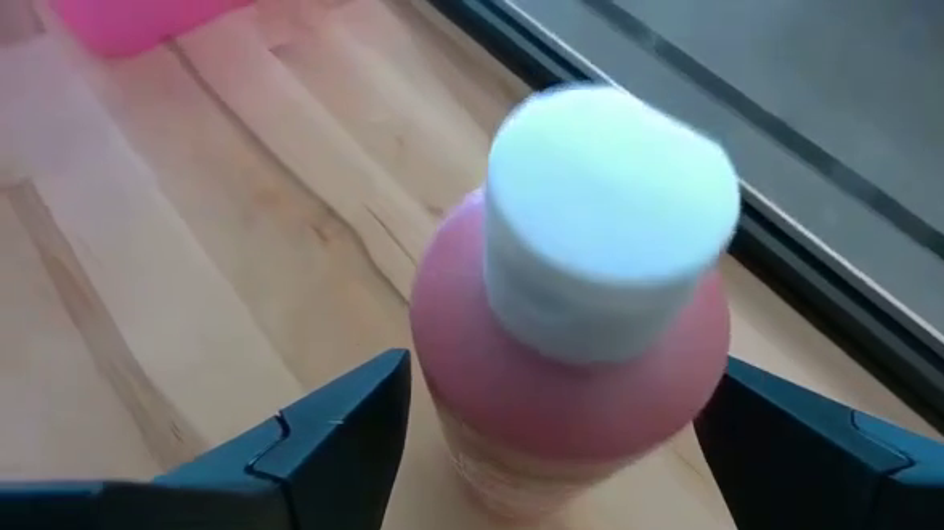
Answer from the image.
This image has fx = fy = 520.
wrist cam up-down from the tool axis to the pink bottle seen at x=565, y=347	up: 2.7 cm
